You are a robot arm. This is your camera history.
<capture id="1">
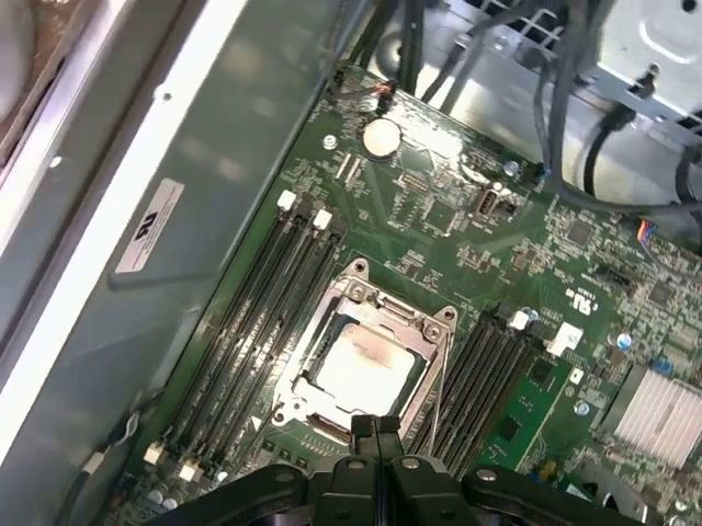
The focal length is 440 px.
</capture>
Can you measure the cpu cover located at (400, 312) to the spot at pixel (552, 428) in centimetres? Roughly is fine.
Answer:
approximately 11 cm
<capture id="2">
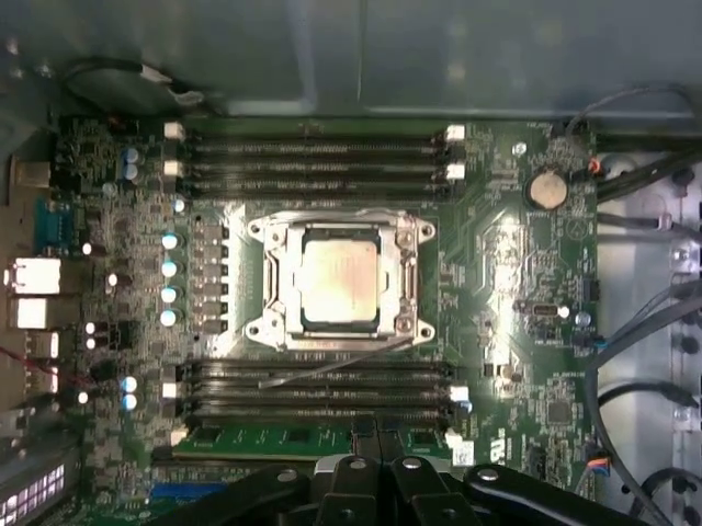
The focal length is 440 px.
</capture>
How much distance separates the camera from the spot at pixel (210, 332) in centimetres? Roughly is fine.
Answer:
approximately 23 cm
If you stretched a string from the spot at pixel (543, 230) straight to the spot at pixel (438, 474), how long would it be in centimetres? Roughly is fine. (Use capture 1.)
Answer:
approximately 17 cm
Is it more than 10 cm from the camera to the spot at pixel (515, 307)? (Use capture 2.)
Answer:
yes
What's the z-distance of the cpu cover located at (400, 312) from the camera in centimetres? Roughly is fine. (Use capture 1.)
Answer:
approximately 23 cm
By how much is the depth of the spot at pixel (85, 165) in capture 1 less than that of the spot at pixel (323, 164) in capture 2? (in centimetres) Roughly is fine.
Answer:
15 cm
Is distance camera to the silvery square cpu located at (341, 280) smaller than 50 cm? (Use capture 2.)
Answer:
yes
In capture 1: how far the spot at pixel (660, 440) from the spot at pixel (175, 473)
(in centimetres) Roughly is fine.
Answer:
approximately 27 cm
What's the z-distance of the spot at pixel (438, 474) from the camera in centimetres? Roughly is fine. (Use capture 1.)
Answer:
approximately 11 cm
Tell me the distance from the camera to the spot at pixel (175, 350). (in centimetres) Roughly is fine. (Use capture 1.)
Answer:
approximately 23 cm
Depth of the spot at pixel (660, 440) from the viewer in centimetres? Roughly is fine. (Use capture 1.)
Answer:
approximately 24 cm
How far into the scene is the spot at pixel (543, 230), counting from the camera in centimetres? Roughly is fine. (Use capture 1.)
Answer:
approximately 24 cm
